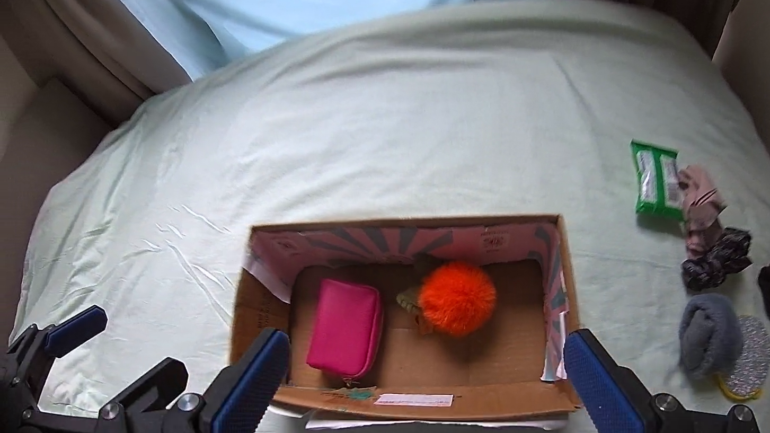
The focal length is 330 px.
- If a caption for this image read 'the green packet at pixel (x=656, y=185) is on the right, the orange pompom is on the left', would the caption contain an error?
1: yes 2: no
- 2: no
- If the camera turned away from the green packet at pixel (x=656, y=185) by mistake, from which edge of the view would the green packet at pixel (x=656, y=185) leave, right or left?
1: left 2: right
- 2: right
- Using the usual image convention with the origin at the top-left corner, which has a greater row index: the green packet at pixel (x=656, y=185) or the pink pouch?
1: the pink pouch 2: the green packet
- 1: the pink pouch
- Scanning upward from the bottom edge of the image, which of the green packet at pixel (x=656, y=185) or the orange pompom do you hit first?
1: the green packet 2: the orange pompom
- 2: the orange pompom
